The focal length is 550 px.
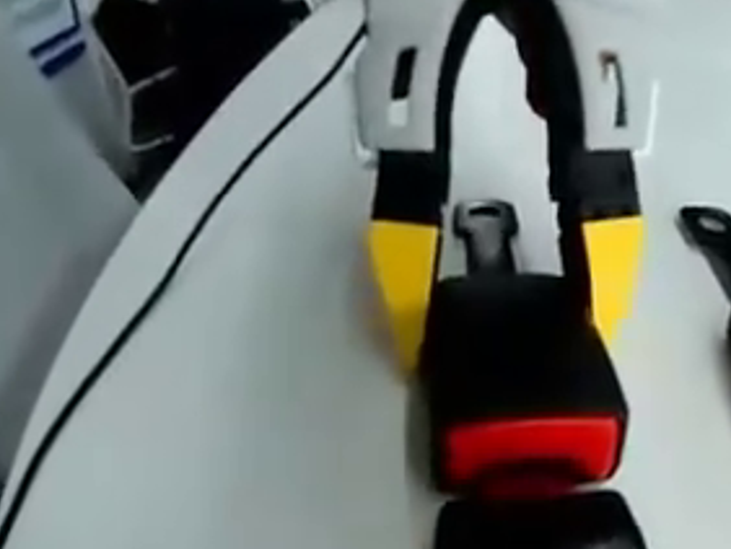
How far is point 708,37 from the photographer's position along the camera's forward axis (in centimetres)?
56.5

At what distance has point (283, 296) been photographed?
8.97 inches

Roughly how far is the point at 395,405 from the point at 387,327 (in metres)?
0.04

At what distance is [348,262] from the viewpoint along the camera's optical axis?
0.24 m

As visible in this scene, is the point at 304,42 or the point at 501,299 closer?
the point at 501,299

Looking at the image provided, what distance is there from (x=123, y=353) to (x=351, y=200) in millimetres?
134

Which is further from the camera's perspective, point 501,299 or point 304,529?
point 501,299

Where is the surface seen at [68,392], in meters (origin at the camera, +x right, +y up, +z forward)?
(-0.132, -0.042, 0.210)

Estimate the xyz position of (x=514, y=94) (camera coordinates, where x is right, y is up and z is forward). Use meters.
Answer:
(0.103, 0.137, 0.384)

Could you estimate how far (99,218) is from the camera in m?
0.31

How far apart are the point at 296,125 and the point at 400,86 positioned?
0.23 meters

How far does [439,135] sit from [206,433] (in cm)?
12.3

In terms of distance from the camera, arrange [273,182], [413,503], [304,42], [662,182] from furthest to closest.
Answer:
[304,42], [273,182], [662,182], [413,503]

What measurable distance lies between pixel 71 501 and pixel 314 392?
0.10m

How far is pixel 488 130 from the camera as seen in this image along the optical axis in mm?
332

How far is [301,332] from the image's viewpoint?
0.21 meters

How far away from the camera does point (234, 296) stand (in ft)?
0.77

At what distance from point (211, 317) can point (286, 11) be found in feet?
3.08

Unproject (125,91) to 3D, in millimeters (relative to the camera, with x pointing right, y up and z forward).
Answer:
(-809, 604, 1597)

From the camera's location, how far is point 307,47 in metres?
0.60

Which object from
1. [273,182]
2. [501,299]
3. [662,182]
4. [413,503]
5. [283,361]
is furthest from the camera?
[273,182]

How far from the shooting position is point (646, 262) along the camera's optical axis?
8.18 inches

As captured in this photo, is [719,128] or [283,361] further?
[719,128]
